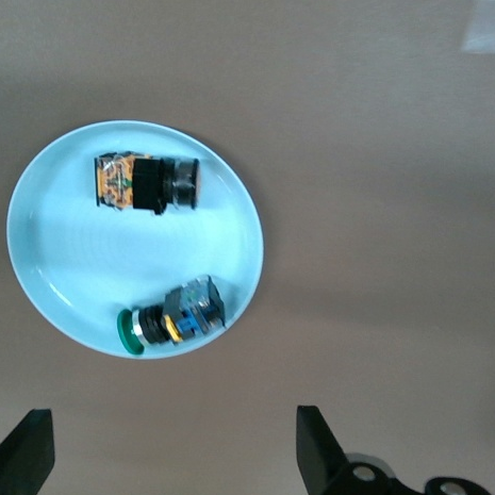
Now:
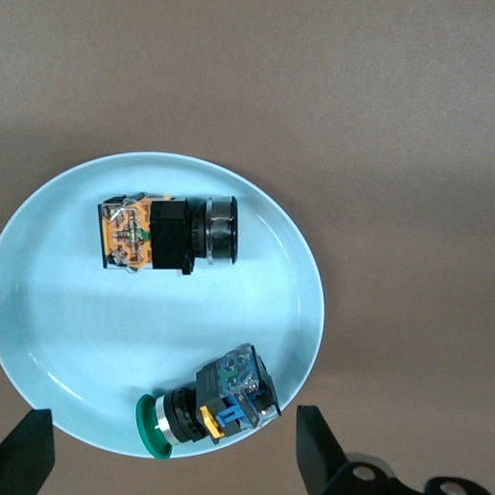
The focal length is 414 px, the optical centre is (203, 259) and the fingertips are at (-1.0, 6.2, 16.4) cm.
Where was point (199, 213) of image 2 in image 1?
[169, 169]
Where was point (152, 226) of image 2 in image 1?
[134, 177]
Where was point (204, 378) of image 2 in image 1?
[171, 298]
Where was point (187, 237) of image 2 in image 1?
[159, 187]
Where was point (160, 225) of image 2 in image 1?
[140, 176]
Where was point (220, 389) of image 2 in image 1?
[181, 304]
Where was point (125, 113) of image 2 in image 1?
[118, 89]
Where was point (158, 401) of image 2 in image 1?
[134, 313]
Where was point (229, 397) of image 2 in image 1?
[186, 310]
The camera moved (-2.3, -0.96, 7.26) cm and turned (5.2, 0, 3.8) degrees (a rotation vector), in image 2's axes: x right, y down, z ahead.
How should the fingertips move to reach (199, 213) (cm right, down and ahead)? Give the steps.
Same point in image 1: (169, 169)
Lens distortion: small
Corrected for the turn = (169, 169) rotated by (-5.2, 0, -3.8) degrees = (165, 210)
Shift in x = 165 - 199 = -34 px
Pixels from centre = 165 - 203 = -38 px
Depth = (focal length * move right - pixels from centre * move ahead) / shift = (414 * (-2.3) - (-38) * 7.26) / (-34) = (-952.2 - (-275.88)) / (-34) = -676.32 / (-34) = 19.9 cm
Right of the camera = (x - centre x) * depth / focal length = (199 - 203) * 19.9 / 414 = -0.2 cm
Down from the camera = (y - centre y) * depth / focal length = (213 - 259) * 19.9 / 414 = -2.2 cm
From the fingertips = (right, down, depth) - fingertips = (-0.2, -2.2, 19.9) - (-1.0, 6.2, 16.4) = (0.8, -8.4, 3.5) cm
Between the fingers? no
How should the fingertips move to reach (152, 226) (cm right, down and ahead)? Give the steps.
Same point in image 1: (134, 177)
Lens distortion: small
Corrected for the turn = (134, 177) rotated by (-5.2, 0, -3.8) degrees = (131, 220)
Shift in x = 131 - 152 = -21 px
Pixels from centre = 131 - 203 = -72 px
Depth = (focal length * move right - pixels from centre * move ahead) / shift = (414 * (-2.3) - (-72) * 7.26) / (-21) = (-952.2 - (-522.72)) / (-21) = -429.48 / (-21) = 20.5 cm
Right of the camera = (x - centre x) * depth / focal length = (152 - 203) * 20.5 / 414 = -2.5 cm
Down from the camera = (y - centre y) * depth / focal length = (226 - 259) * 20.5 / 414 = -1.6 cm
From the fingertips = (right, down, depth) - fingertips = (-2.5, -1.6, 20.5) - (-1.0, 6.2, 16.4) = (-1.5, -7.8, 4.1) cm
Between the fingers? no
